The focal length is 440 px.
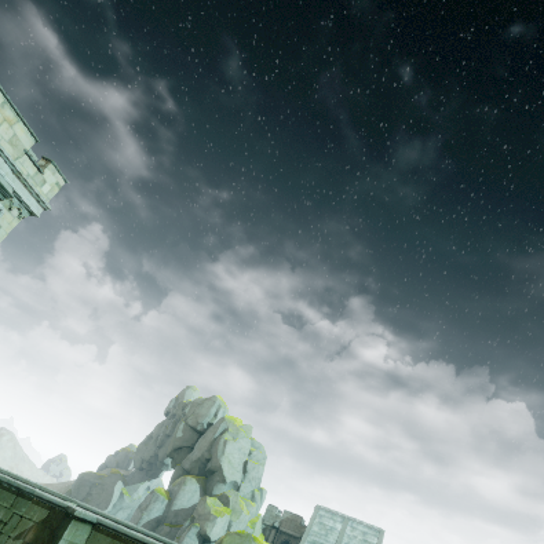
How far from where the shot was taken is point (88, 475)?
6474 centimetres

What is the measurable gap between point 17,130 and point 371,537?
49.3 metres

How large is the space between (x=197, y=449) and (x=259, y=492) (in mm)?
9450

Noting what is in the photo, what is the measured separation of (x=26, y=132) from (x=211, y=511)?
3961 centimetres

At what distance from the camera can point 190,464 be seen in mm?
52799

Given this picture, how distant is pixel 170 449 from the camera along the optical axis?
57.7 metres

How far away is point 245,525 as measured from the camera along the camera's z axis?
4691cm

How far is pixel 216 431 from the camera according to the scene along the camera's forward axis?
5443 centimetres

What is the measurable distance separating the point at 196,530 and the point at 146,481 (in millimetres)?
26919

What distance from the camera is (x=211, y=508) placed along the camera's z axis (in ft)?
148

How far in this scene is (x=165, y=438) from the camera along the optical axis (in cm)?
6737

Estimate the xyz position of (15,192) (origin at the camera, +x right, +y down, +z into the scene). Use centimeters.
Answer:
(-1006, -290, 2015)

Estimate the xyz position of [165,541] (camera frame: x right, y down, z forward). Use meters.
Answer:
(-5.25, 13.72, 21.35)

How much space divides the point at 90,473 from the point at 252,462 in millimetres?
27618

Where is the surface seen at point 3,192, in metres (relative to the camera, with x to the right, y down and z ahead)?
(-10.11, -2.77, 19.37)

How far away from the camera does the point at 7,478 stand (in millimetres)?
21127

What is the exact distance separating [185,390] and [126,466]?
649 inches

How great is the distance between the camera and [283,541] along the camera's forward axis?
49072 millimetres
